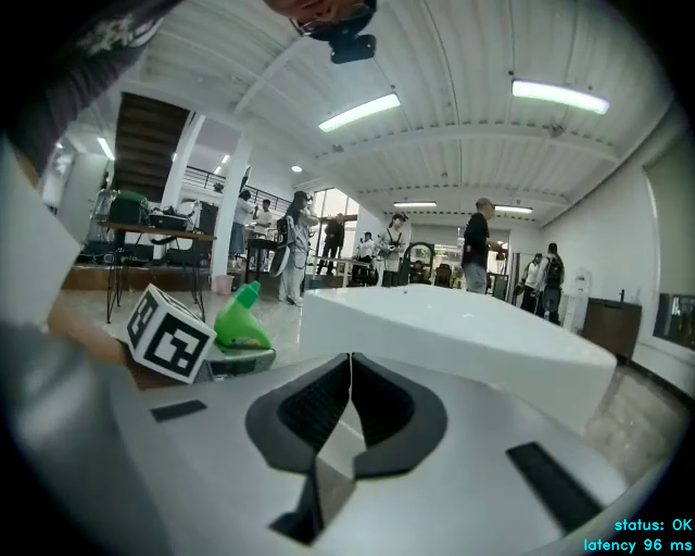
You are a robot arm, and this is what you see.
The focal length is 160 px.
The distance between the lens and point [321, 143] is nine feet.
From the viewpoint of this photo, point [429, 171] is ten feet away.
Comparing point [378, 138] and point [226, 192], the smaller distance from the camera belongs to point [226, 192].
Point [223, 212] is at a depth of seven feet.
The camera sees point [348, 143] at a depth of nine feet.
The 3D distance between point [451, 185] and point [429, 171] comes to three feet.
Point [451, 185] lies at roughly eleven feet from the camera.
